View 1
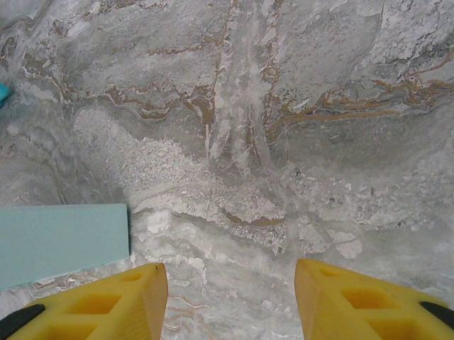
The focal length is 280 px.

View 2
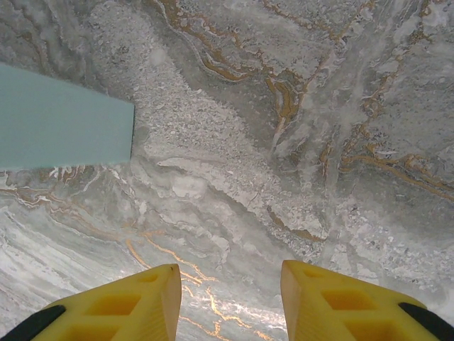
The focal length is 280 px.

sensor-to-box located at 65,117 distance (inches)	5.2
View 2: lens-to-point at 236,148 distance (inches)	7.1
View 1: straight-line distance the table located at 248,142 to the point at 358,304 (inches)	4.3
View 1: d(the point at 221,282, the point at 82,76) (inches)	9.3
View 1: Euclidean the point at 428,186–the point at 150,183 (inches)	6.7
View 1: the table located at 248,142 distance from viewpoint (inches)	6.6
